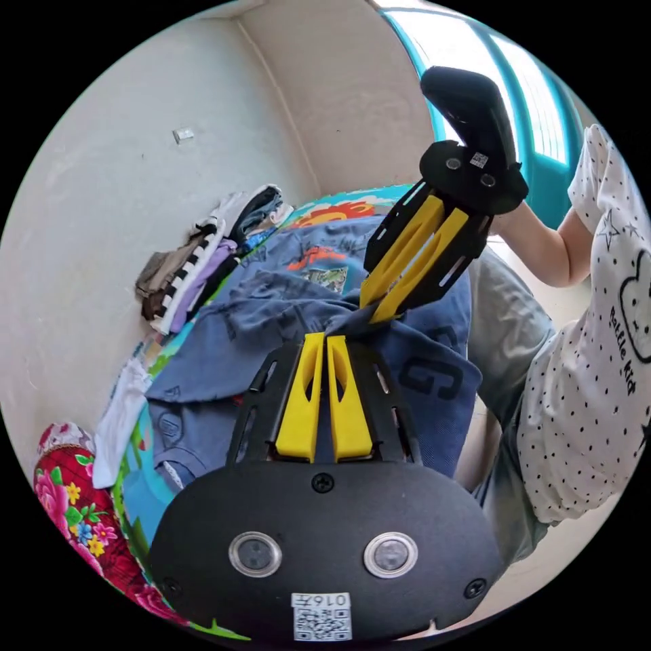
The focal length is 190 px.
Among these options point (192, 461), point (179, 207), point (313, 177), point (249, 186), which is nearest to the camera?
point (192, 461)

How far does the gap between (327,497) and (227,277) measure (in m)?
0.697

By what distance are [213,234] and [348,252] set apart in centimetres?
50.9

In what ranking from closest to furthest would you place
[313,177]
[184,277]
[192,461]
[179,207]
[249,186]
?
1. [192,461]
2. [184,277]
3. [179,207]
4. [249,186]
5. [313,177]

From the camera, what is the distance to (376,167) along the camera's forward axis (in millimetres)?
1141

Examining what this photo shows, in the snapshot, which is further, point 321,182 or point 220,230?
point 321,182

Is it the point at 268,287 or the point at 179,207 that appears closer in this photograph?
the point at 268,287

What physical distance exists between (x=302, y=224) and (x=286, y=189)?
85.5 cm

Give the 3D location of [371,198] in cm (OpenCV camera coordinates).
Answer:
(16.2, -49.5, 59.2)

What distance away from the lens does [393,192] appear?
0.580 metres

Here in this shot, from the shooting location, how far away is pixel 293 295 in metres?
0.335

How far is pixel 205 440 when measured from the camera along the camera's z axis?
0.223 m

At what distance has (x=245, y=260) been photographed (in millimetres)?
509

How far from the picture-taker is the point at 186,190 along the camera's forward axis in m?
0.592

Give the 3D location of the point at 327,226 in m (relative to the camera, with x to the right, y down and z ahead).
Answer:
(-0.001, -0.287, 0.470)

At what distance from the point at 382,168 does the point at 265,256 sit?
137.8 centimetres

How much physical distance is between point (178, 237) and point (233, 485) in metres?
0.998

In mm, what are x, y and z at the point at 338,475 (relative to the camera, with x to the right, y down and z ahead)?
(3, 42, 47)

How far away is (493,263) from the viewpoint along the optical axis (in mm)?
332

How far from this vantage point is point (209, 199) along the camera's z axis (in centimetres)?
70.8

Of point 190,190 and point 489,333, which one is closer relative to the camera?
point 489,333

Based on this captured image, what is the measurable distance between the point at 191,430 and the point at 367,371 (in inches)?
12.46

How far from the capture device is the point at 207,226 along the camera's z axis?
546mm
